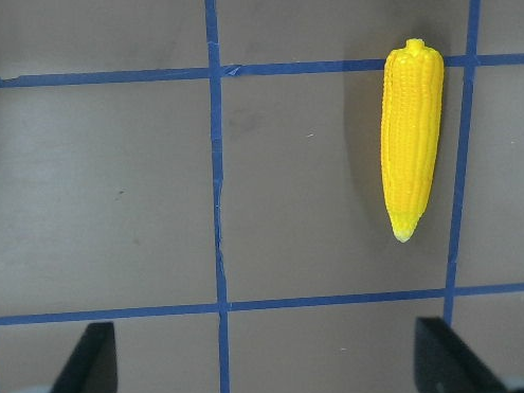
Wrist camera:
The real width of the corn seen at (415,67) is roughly 4.6 centimetres.
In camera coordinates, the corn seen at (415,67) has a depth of 40.8 centimetres.
